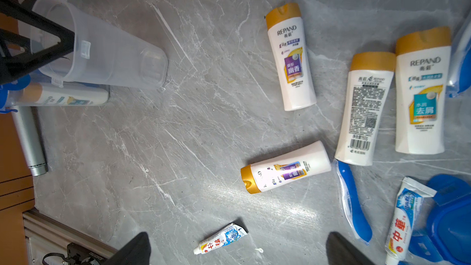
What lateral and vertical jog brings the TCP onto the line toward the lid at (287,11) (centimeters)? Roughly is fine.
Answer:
6 centimeters right, then 12 centimeters up.
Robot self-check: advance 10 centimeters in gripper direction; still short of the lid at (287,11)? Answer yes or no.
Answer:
Yes.
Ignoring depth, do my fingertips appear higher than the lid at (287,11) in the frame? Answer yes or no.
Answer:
No.
